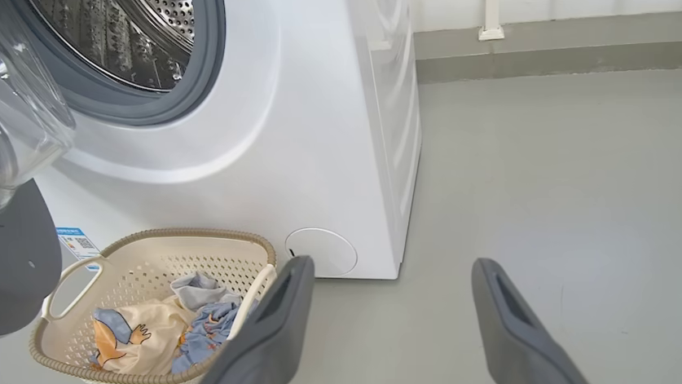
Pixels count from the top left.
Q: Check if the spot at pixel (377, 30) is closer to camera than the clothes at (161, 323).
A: Yes
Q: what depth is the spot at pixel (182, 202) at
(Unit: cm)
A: 57.3
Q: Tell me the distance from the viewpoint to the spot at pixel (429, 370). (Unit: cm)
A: 48.4
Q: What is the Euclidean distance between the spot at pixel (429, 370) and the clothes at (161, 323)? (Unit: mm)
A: 357
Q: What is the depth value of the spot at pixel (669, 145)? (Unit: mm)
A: 711
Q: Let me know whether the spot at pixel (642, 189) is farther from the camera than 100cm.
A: No
